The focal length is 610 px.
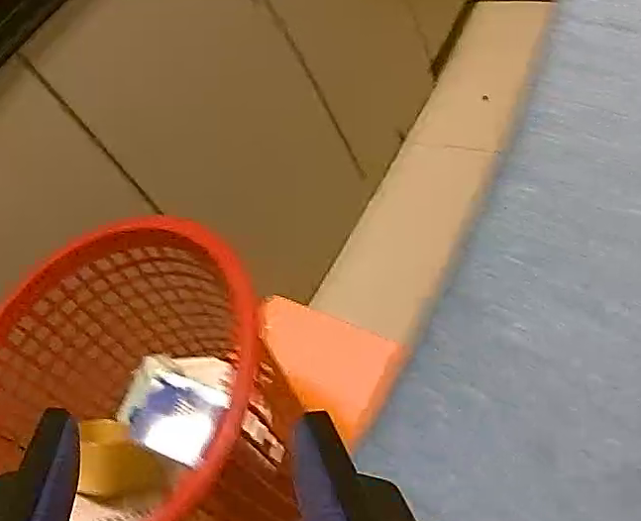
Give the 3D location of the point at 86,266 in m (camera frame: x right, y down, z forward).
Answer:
(-0.141, 0.004, 0.349)

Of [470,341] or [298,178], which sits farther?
[298,178]

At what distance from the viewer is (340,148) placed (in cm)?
118.1

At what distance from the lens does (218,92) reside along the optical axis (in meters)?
0.897

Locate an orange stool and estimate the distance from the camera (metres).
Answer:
(328,352), 0.446 metres

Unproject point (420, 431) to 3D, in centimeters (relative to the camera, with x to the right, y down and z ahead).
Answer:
(3.6, 5.7, 20.1)

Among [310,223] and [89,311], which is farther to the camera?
[310,223]

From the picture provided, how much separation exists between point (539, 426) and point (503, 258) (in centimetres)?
7.0

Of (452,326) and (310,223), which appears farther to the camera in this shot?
(310,223)

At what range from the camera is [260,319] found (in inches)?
10.12

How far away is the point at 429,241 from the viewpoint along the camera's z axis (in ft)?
3.935

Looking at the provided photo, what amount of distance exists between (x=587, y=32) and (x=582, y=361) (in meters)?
0.186

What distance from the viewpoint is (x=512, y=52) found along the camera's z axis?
142.5 cm

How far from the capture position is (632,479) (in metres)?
0.163

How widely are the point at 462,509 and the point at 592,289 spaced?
91 millimetres

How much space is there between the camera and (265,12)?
941mm

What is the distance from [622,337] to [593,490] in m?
0.054

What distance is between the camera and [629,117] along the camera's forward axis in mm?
246
